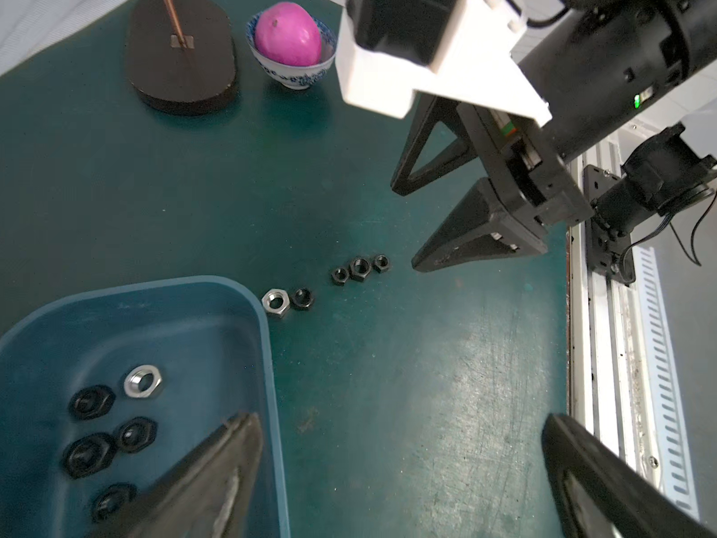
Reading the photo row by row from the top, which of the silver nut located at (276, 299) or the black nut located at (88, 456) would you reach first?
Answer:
the silver nut
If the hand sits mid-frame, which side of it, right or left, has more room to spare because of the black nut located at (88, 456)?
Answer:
right
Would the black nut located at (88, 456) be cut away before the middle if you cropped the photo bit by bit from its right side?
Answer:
no
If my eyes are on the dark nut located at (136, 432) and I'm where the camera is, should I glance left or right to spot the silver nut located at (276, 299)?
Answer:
right
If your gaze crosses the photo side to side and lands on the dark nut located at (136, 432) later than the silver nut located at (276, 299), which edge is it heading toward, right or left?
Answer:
left
